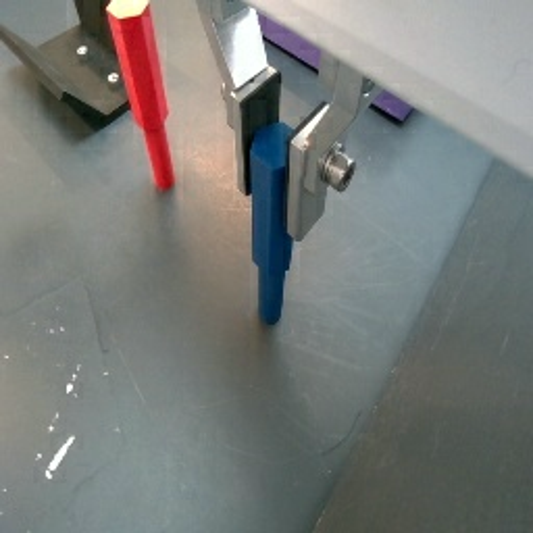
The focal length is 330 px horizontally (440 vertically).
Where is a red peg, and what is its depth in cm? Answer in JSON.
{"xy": [130, 21], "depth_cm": 17.1}
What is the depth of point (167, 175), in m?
0.246
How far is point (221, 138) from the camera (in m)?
0.282
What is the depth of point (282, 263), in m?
0.170
